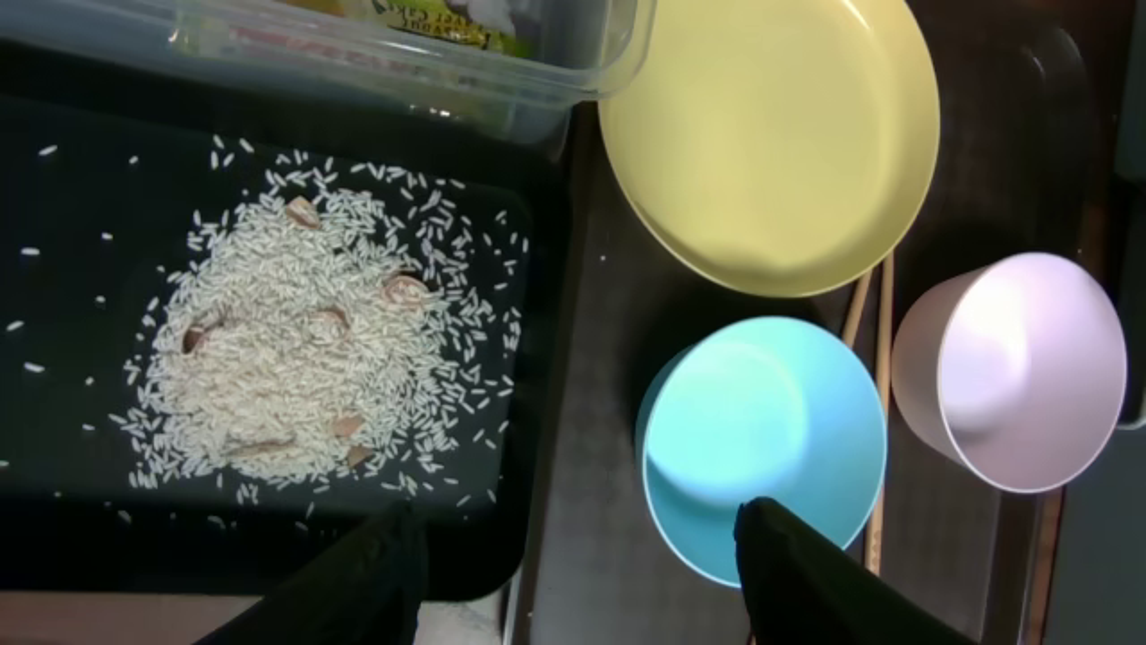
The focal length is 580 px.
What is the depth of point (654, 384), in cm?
27.7
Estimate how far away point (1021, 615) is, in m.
0.34
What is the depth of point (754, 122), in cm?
29.7
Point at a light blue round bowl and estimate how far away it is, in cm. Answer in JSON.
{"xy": [761, 423], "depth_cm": 30.2}
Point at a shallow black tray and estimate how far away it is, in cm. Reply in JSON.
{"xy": [104, 110], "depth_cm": 23.0}
